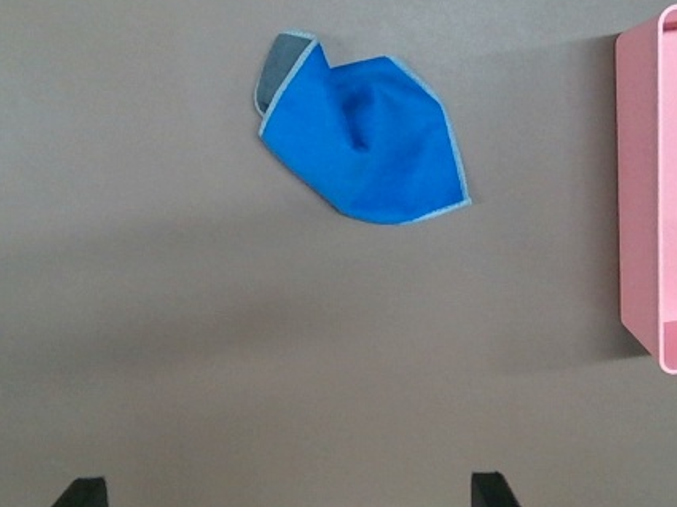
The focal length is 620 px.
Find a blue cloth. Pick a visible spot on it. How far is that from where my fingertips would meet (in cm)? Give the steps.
Where the fingertips would meet: pixel (292, 483), depth ≈ 16.4 cm
Blue cloth: pixel (359, 129), depth ≈ 56.7 cm
Ahead = object depth − fingertip depth = 56.7 − 16.4 = 40.3 cm
Right of the fingertips ≈ 3.4 cm
Down from the fingertips ≈ -17.8 cm
Straight-line distance = √(ahead² + right² + down²) = √(40.3² + 3.4² + (-17.8)²) = 44.2 cm
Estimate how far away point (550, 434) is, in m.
0.690
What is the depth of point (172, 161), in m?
0.622
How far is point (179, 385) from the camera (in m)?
0.680
